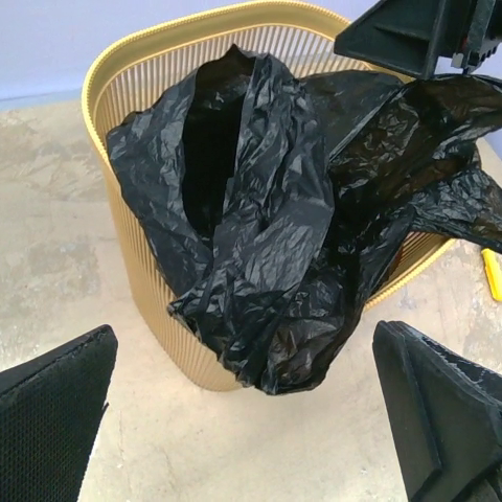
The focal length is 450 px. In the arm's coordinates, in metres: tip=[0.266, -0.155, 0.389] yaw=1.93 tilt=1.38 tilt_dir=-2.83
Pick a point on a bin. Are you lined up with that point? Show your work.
Bin: at (290, 30)
Spot straight below the gripper: (181, 458)
Error right in the image ~ 0.042 m
Error up in the image ~ 0.303 m
Image right, in the arm's axes = (cos(yaw), sin(yaw)) = (cos(1.93), sin(1.93)) = (-0.352, 0.936)
Image up, in the arm's axes = (-sin(yaw), cos(yaw)) = (-0.936, -0.352)
Move = error right * image right + error up * image up = 0.042 * (-0.352, 0.936) + 0.303 * (-0.936, -0.352) = (-0.298, -0.067) m
Target = tip + move = (0.266, -0.155) + (-0.298, -0.067) = (-0.032, -0.222) m
Length of the move = sqrt((-0.298)**2 + (-0.067)**2) = 0.305 m
Lined up (within 0.02 m)? 0.305 >= 0.02, so no
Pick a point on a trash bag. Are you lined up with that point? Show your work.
Trash bag: at (287, 172)
Spot straight below the gripper: (181, 458)
Error right in the image ~ 0.015 m
Error up in the image ~ 0.077 m
Image right, in the arm's axes = (cos(yaw), sin(yaw)) = (cos(1.93), sin(1.93)) = (-0.352, 0.936)
Image up, in the arm's axes = (-sin(yaw), cos(yaw)) = (-0.936, -0.352)
Move = error right * image right + error up * image up = 0.015 * (-0.352, 0.936) + 0.077 * (-0.936, -0.352) = (-0.077, -0.013) m
Target = tip + move = (0.266, -0.155) + (-0.077, -0.013) = (0.189, -0.168) m
Length of the move = sqrt((-0.077)**2 + (-0.013)**2) = 0.078 m
Lined up (within 0.02 m)? 0.078 >= 0.02, so no
